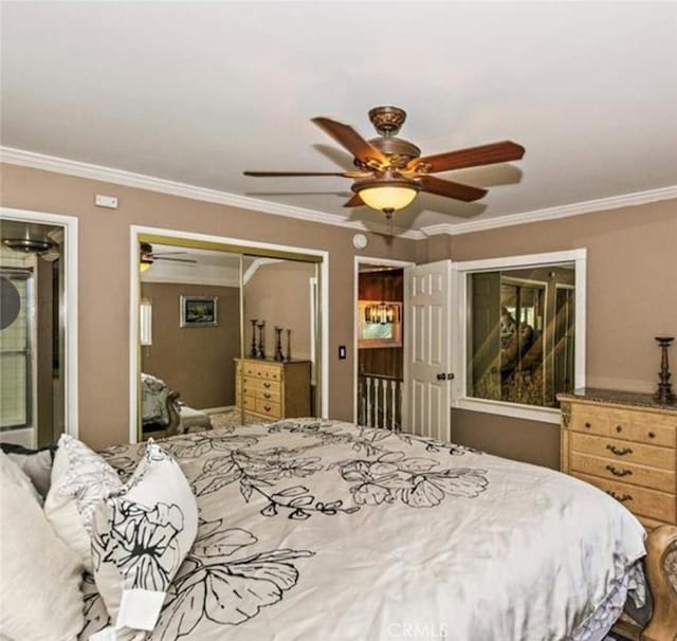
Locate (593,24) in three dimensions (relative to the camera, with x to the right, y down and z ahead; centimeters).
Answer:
(81, -94, 157)

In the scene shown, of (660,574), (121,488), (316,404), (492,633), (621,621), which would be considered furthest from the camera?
(316,404)

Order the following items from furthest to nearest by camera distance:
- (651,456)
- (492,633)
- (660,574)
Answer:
(651,456) → (660,574) → (492,633)

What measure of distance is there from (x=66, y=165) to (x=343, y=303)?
240cm

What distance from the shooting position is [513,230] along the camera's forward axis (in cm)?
443

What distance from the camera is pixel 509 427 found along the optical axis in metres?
4.52

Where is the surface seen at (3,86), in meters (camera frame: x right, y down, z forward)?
(-1.36, -0.95, 2.00)

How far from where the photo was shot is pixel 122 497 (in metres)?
1.22

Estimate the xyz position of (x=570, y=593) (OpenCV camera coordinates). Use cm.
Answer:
(71, 84, 151)

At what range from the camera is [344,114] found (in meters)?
2.24

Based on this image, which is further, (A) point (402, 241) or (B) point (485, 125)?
(A) point (402, 241)

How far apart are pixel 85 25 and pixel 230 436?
1.96m

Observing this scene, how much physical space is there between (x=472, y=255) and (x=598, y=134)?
229 cm

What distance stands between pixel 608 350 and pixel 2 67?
408 cm

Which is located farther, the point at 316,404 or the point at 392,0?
the point at 316,404

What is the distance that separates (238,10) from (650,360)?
357cm

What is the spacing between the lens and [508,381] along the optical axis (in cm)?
480

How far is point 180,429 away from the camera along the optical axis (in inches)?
142

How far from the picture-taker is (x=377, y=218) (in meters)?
4.50

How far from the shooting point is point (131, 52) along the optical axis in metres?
1.76

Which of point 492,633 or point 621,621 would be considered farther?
point 621,621

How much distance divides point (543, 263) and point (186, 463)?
3.39m

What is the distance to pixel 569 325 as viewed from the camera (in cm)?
425
